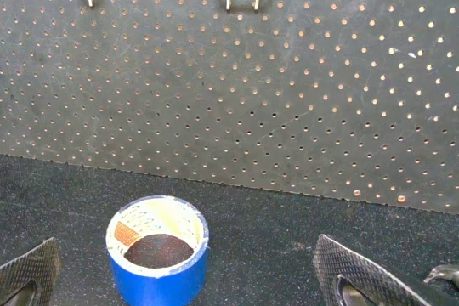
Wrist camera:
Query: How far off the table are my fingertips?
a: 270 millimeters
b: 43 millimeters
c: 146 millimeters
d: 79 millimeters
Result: c
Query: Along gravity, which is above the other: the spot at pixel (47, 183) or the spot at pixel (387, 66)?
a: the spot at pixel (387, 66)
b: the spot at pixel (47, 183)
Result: a
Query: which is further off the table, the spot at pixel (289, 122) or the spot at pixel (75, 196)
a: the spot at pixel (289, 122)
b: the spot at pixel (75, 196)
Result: a
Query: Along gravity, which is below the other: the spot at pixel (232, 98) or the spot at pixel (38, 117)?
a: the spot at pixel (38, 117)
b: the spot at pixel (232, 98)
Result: a
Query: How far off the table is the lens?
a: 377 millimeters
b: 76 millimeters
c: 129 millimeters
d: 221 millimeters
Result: d
